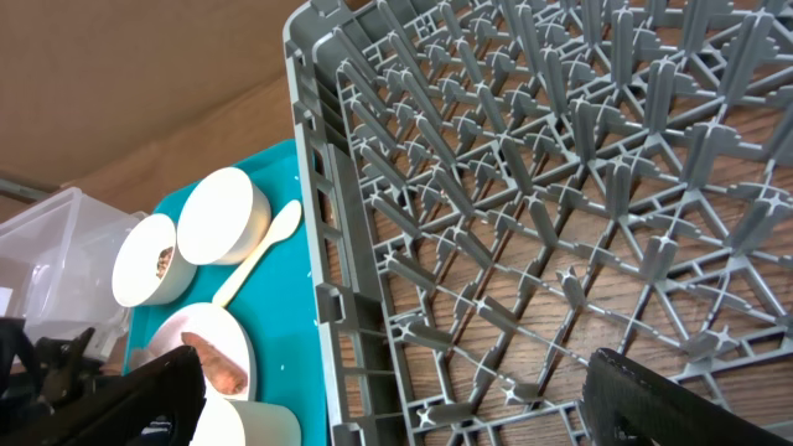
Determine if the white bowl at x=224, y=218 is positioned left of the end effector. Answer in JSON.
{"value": true}
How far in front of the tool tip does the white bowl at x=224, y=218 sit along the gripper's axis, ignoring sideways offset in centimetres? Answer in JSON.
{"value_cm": 34.8}
